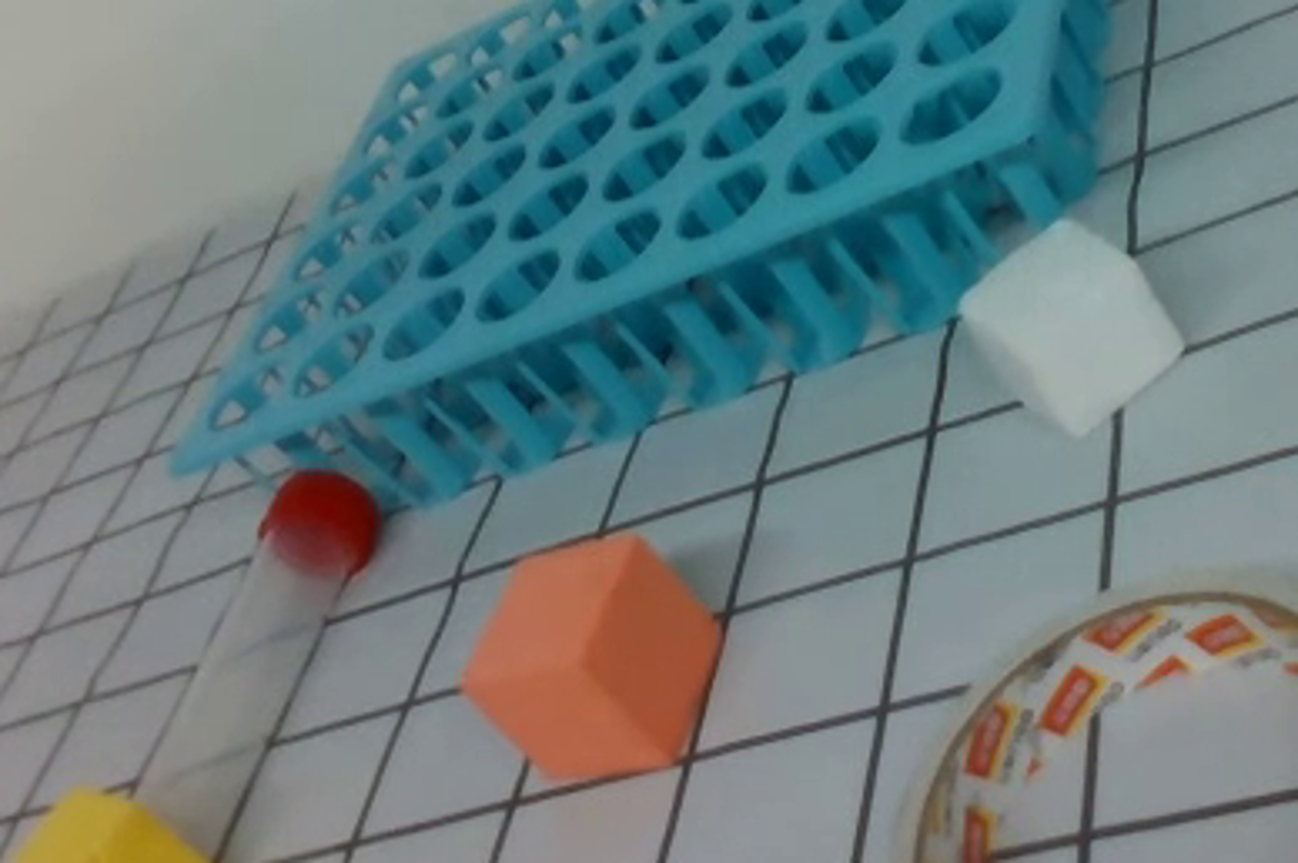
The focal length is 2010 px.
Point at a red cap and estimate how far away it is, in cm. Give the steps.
Location: (322, 523)
Edge pixels: (276, 499), (372, 547)
Span in the image = sqrt((372 - 276)^2 + (547 - 499)^2) = 107 px
Physical span ≈ 2.8 cm
Depth = focal length * physical span / span in the image = 2010 * 2.8 / 107 = 52.6 cm
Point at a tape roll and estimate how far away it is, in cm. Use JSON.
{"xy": [1162, 633], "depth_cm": 35.9}
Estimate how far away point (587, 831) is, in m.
0.42
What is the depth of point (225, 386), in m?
0.56
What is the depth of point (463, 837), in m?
0.44
